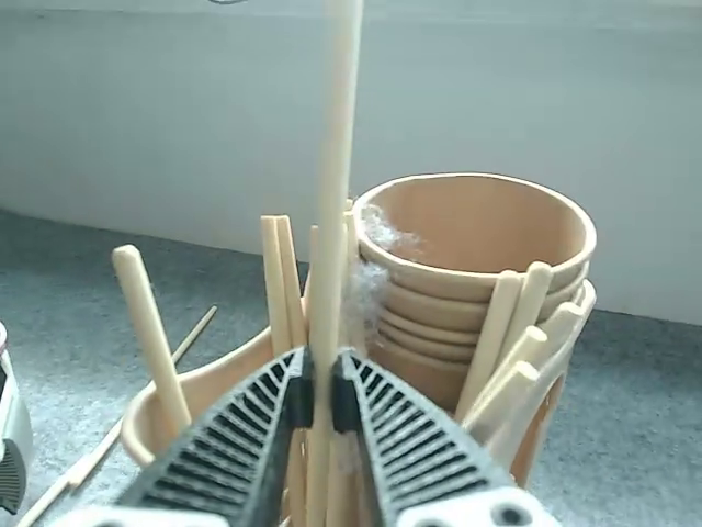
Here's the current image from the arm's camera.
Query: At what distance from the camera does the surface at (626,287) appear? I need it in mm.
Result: 598
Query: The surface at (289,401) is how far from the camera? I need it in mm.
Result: 114
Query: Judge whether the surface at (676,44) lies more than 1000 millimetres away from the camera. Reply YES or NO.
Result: NO
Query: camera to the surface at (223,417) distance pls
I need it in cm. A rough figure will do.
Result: 10
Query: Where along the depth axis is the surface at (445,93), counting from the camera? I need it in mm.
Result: 550
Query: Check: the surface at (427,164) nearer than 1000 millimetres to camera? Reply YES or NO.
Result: YES
